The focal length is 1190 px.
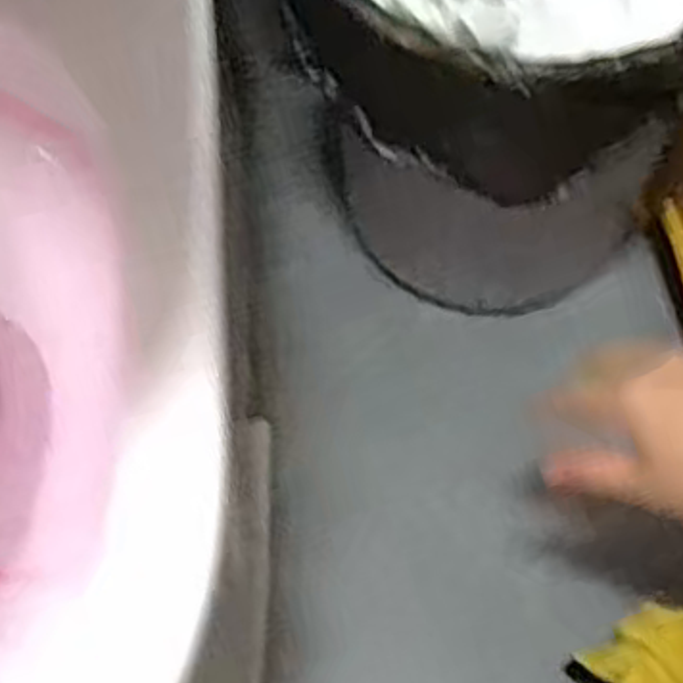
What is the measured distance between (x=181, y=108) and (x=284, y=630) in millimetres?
421

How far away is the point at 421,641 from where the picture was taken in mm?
767

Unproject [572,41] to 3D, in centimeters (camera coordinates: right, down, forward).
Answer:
(13.1, -17.0, 68.1)

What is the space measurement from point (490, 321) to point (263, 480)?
0.201 meters

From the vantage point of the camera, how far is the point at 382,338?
83.9 cm

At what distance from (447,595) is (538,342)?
0.651 feet

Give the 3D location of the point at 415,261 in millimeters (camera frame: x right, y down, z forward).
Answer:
(53, -57, 866)

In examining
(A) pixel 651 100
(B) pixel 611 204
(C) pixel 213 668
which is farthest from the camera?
(B) pixel 611 204

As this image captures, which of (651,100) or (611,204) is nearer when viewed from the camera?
(651,100)

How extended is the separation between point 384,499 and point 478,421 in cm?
8.8

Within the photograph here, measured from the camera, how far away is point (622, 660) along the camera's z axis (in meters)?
0.709

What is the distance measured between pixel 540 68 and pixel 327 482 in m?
0.327

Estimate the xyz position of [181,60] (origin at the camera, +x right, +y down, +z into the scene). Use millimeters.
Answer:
(-63, -110, 467)

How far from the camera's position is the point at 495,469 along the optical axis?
31.67 inches

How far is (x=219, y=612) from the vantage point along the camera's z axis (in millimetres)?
774

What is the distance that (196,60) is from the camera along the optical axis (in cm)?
47.4

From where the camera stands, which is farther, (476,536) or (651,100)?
(476,536)

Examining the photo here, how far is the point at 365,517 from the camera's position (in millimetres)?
793

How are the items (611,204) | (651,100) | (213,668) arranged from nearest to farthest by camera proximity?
(651,100), (213,668), (611,204)

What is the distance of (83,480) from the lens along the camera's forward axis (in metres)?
0.577

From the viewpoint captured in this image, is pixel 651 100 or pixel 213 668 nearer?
pixel 651 100

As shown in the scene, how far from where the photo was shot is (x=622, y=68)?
0.602 meters

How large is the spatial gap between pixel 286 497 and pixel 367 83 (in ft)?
0.937
